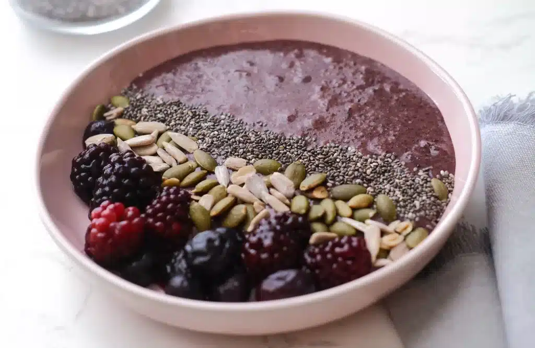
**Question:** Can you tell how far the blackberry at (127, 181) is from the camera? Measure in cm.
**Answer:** 29.0 cm

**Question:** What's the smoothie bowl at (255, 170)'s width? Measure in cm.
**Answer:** 15.6 cm

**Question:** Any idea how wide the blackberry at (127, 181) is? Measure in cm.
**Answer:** 2.3 cm

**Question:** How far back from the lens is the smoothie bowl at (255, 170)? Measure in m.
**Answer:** 0.304 m

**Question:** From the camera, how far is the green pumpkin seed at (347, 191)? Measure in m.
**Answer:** 0.292 m

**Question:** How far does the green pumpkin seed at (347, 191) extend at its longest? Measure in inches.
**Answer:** 0.5 in

